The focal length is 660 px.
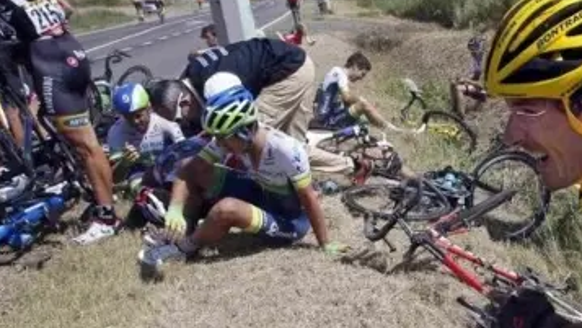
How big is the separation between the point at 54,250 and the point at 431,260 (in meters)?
2.81

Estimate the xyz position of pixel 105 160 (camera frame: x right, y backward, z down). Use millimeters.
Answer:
(-1464, -5240, -21)

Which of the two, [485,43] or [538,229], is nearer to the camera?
[538,229]

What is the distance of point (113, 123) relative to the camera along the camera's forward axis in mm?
7259

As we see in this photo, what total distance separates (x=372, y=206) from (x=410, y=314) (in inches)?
89.3

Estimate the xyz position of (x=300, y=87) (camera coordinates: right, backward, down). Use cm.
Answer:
(10, -650, -75)

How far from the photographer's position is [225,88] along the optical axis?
453 centimetres

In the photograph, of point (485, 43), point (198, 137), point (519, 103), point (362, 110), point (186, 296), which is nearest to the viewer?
point (519, 103)

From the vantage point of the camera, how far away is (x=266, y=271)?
422 cm

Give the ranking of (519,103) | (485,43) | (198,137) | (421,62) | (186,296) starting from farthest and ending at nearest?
1. (421,62)
2. (485,43)
3. (198,137)
4. (186,296)
5. (519,103)

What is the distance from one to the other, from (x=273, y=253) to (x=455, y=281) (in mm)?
1251

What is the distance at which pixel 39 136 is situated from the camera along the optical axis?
5.85 m

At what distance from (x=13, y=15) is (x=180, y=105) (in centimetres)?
178

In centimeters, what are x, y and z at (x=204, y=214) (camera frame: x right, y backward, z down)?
(-67, -507, 39)

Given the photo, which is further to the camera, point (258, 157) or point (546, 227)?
point (546, 227)

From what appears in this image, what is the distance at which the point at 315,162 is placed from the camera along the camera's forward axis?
21.1 ft

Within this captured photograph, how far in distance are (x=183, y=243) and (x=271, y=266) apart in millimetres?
705

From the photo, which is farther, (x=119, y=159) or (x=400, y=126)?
(x=400, y=126)

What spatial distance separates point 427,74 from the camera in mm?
15682

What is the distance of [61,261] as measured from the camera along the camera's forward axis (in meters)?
4.73

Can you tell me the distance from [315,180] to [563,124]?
4.88 meters

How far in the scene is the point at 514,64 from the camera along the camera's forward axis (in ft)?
4.97

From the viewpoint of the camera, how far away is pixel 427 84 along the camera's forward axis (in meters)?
14.4
